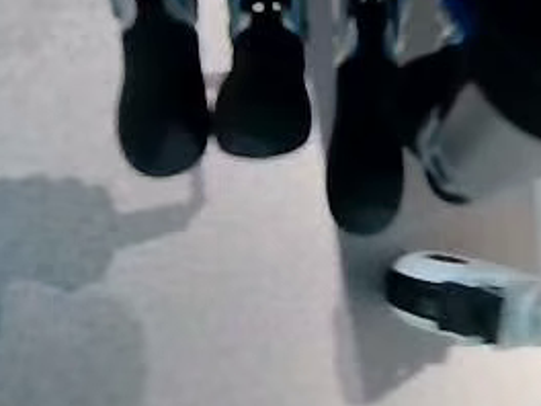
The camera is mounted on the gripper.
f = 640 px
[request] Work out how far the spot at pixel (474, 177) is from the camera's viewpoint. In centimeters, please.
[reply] Roughly 10.0 cm
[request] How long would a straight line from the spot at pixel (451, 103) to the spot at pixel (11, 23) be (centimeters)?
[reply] Roughly 44.1 cm
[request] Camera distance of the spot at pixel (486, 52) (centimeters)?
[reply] Roughly 7.5 cm
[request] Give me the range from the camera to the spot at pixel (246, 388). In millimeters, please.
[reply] Roughly 588 mm
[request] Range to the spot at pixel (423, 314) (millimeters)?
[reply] Roughly 591 mm
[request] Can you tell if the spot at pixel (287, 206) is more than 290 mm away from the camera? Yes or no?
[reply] Yes
